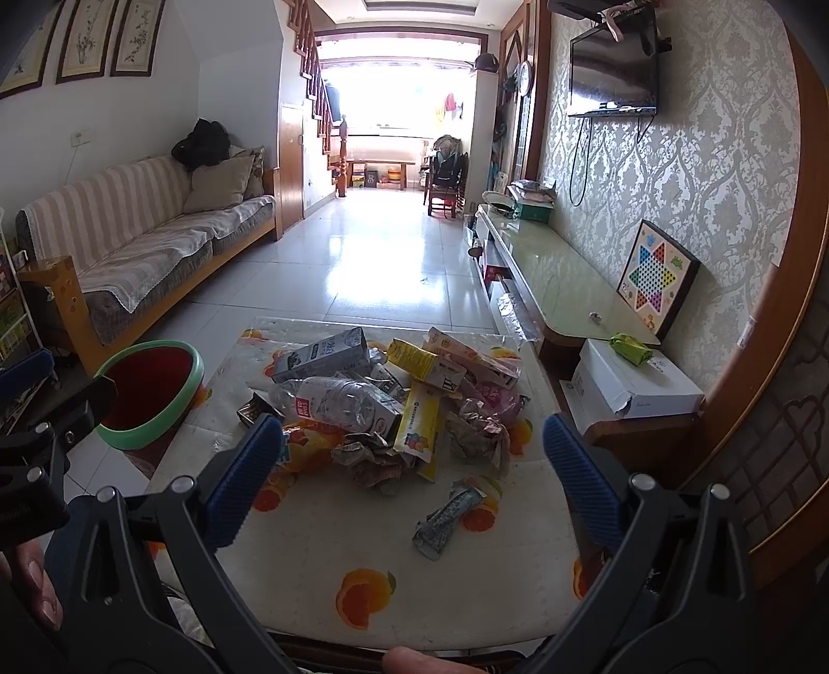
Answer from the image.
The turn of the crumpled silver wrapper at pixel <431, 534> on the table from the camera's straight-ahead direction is 33°.
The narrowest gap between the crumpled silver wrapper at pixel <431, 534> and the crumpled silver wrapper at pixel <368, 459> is 5.0cm.
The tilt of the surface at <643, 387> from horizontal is 6°.
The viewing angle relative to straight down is 56°.
